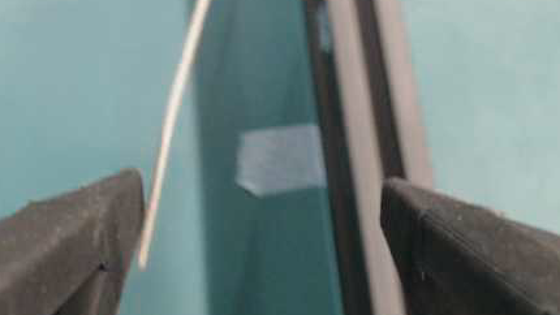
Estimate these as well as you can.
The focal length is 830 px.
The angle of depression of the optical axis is 61 degrees.
